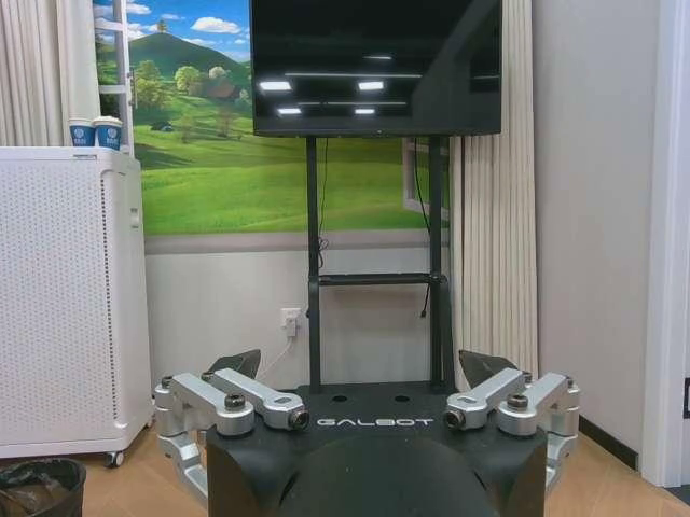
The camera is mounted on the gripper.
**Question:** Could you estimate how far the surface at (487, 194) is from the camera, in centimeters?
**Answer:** 176.9 centimeters or so.

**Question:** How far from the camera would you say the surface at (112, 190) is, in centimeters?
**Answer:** The depth is 134.0 centimeters.

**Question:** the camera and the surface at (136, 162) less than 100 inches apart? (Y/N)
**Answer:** Y

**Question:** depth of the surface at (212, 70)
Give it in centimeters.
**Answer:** Maybe 177.1 centimeters.

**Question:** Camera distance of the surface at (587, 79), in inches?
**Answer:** The surface at (587, 79) sits about 58.9 inches away.

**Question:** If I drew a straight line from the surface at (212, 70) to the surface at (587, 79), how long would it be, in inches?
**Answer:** roughly 57.3 inches

